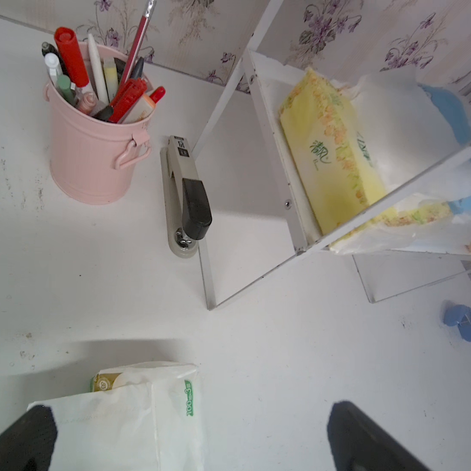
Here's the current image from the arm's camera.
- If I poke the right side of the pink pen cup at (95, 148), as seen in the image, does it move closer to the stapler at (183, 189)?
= no
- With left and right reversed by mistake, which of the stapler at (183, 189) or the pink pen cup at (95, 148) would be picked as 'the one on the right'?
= the pink pen cup
